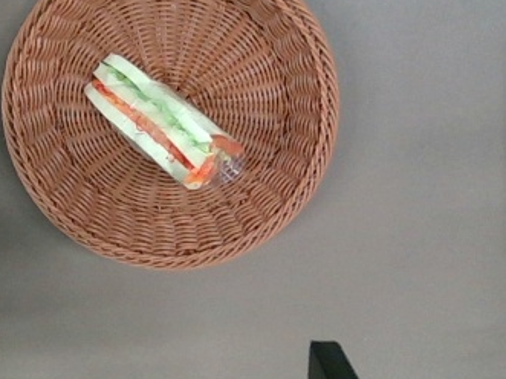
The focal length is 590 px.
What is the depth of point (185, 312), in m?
0.64
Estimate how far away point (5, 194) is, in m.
0.60
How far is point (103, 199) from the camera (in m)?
0.57
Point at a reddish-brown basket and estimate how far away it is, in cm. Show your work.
Location: (214, 26)
Edge pixels: (3, 103), (338, 103)
Apparent span = 338 - 3 = 335 px
True span ≈ 29.0 cm
Distance from the camera = focal length × true span / apparent span = 590 × 29.0 / 335 = 51.1 cm
